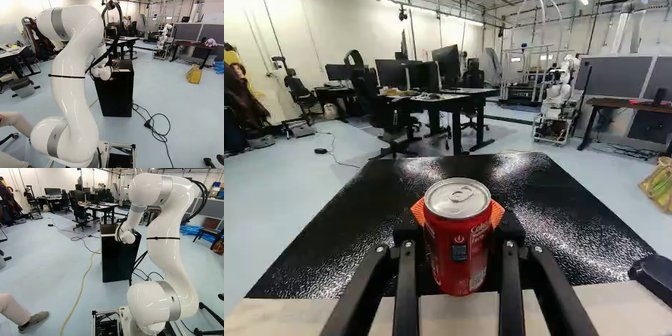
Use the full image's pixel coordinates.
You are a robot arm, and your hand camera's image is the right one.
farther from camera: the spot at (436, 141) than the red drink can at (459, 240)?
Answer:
yes
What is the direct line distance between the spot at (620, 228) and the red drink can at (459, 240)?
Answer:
245mm
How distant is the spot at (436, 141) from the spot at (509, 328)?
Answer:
3112mm
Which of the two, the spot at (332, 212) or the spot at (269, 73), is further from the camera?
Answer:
the spot at (269, 73)
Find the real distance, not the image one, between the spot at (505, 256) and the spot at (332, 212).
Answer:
288mm
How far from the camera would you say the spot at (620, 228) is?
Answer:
218mm
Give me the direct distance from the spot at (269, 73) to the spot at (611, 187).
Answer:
6763mm
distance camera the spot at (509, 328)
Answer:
75mm
